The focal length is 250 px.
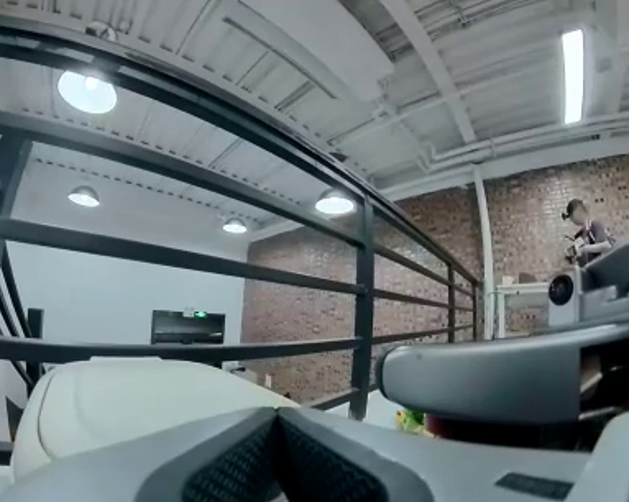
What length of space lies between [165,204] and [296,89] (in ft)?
14.944

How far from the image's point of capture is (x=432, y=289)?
14.292ft

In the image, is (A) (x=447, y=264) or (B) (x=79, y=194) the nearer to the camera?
(A) (x=447, y=264)

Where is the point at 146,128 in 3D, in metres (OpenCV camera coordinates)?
(-2.864, -2.285, 3.638)

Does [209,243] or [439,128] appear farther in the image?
[209,243]

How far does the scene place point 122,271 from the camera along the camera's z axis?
4.595 m

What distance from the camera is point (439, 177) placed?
439.1 cm

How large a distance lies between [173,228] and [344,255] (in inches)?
172.75

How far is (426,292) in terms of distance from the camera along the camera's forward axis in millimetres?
4414

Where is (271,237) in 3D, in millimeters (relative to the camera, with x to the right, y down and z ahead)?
(-1261, -432, 7335)

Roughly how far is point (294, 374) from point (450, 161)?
5549 millimetres

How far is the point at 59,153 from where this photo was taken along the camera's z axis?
3.535 meters

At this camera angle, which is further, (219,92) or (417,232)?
(417,232)

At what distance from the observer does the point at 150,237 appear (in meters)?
5.336

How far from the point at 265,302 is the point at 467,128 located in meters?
6.020

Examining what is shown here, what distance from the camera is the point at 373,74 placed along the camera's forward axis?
259.6 cm

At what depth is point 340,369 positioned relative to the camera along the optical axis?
492.6 cm
